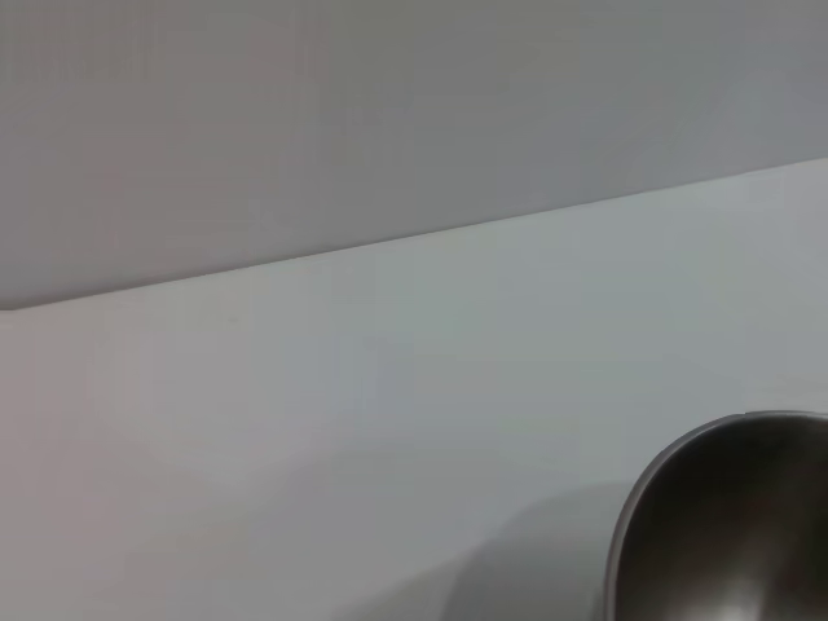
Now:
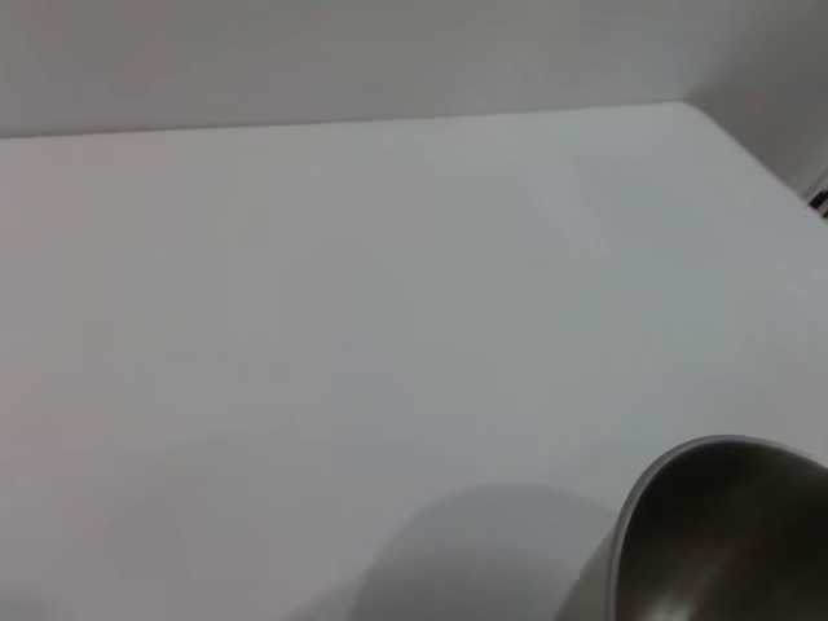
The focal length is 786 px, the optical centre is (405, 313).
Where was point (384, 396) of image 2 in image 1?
[621, 472]
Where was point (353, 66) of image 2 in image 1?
[561, 153]
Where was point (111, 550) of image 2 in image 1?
out of view
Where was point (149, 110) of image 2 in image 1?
[380, 222]
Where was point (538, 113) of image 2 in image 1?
[763, 167]
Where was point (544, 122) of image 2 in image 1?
[770, 176]
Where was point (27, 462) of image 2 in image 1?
[299, 542]
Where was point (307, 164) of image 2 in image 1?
[524, 251]
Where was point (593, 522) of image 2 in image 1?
out of view
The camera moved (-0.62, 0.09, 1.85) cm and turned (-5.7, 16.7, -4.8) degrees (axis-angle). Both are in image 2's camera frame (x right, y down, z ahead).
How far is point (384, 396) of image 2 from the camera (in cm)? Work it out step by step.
In image 1: (621, 472)
Lens distortion: small
With the camera's turn undone = (621, 472) rotated by (5.7, -16.7, 4.8) degrees = (375, 395)
Disparity in x = 375 − 384 = -9 px, too small to triangulate
Depth ≈ 38.6 cm
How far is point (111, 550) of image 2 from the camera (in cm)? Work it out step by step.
In image 1: out of view, so can't triangulate
Depth ≈ 30.5 cm
